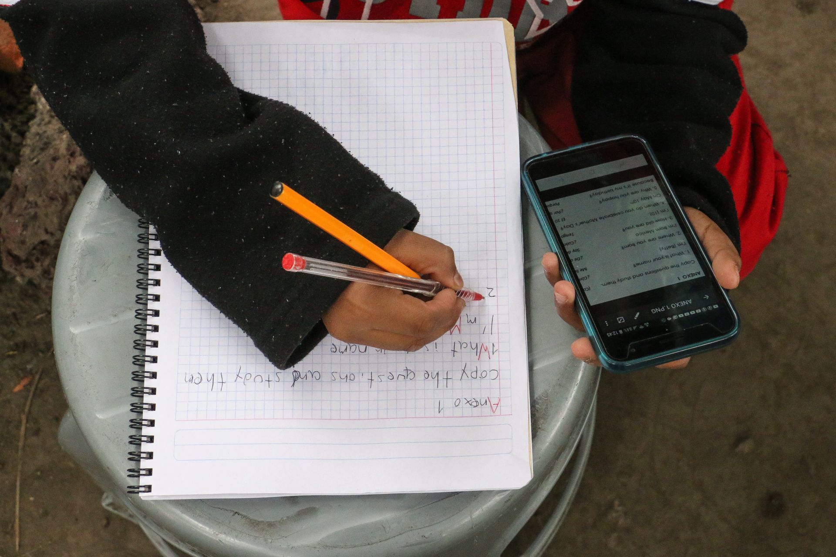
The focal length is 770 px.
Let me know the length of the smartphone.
5.7 in
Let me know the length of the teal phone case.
5.7 in
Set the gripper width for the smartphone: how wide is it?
3.1 in
